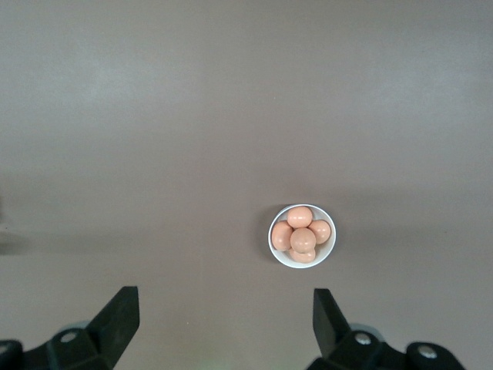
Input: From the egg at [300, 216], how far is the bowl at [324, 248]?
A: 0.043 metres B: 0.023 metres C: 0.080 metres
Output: C
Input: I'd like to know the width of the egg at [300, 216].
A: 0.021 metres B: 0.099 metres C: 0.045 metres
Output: C
